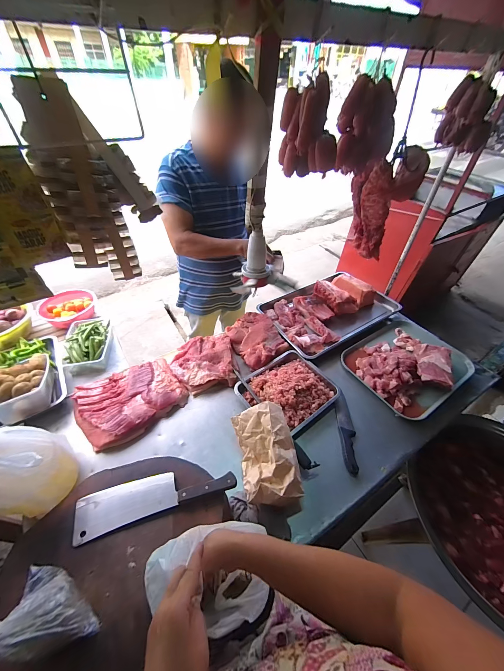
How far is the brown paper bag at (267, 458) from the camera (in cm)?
70.6
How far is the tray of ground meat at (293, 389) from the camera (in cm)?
88.8
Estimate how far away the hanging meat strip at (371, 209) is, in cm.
78.5
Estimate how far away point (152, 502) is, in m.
0.599
